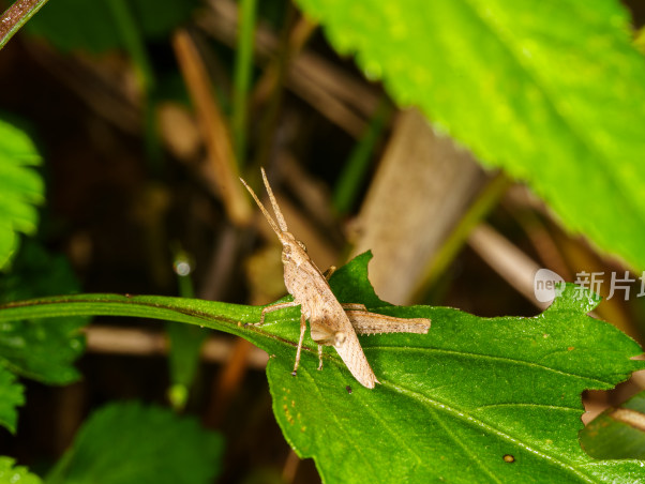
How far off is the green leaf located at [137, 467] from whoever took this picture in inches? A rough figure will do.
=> 6 in
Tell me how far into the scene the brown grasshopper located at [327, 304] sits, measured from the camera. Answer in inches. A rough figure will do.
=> 5 in
